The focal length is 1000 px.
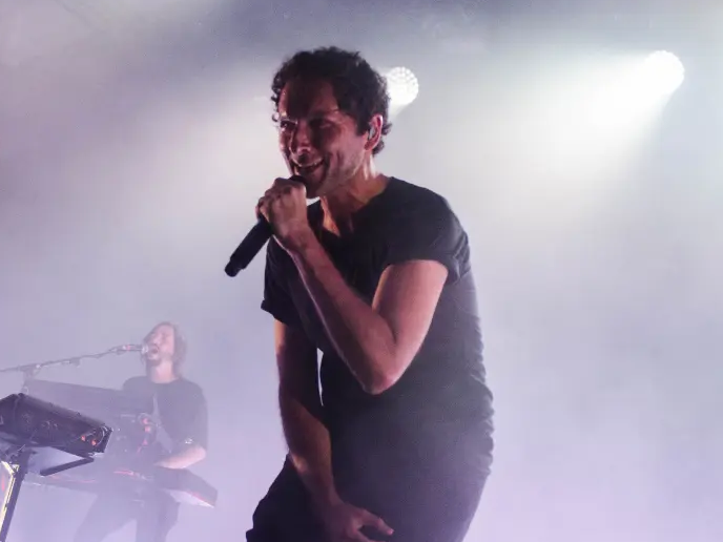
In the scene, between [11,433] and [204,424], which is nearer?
[11,433]

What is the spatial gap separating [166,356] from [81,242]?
357 centimetres

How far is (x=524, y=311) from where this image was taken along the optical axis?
8989 mm

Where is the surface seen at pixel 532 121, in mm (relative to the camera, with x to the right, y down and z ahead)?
(1530, -1353, 9167)

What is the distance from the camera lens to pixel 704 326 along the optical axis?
816 cm

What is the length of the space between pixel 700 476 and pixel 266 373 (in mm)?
4130

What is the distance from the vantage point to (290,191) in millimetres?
1809

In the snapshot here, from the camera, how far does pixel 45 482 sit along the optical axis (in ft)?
20.5

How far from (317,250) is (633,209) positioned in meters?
7.28

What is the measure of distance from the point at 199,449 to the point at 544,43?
4.60 m

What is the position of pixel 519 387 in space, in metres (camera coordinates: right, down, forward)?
(1.37, 1.01, 8.90)

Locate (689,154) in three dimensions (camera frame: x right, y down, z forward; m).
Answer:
(2.66, -0.95, 8.41)

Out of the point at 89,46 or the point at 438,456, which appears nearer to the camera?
the point at 438,456

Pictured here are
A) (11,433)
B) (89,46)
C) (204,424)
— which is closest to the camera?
(11,433)

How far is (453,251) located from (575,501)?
689 cm

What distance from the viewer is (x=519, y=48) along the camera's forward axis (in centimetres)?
889

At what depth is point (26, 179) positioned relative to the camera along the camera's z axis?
35.0 ft

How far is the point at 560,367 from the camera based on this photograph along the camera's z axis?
28.8 feet

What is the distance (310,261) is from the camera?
176 centimetres

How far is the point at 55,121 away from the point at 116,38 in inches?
66.1

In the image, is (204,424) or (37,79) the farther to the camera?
(37,79)

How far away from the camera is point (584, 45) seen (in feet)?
28.6

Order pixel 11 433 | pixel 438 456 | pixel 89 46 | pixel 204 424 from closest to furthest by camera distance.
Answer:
pixel 438 456 < pixel 11 433 < pixel 204 424 < pixel 89 46
